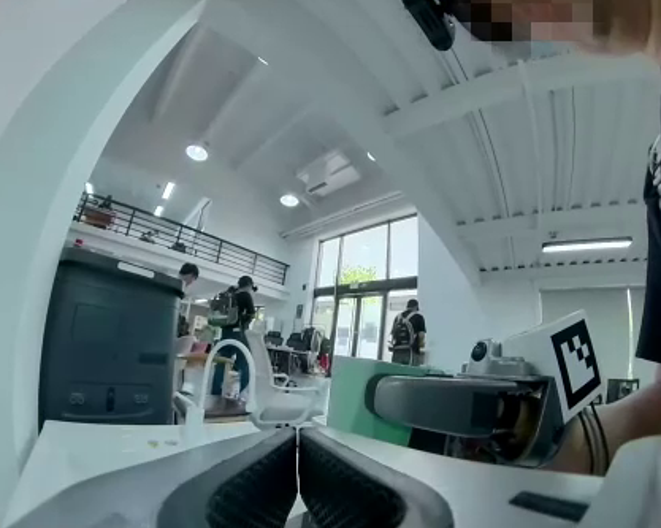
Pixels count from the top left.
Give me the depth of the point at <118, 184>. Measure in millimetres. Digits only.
4526
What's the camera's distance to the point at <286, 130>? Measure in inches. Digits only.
194.8
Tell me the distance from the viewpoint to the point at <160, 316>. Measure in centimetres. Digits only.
74.2
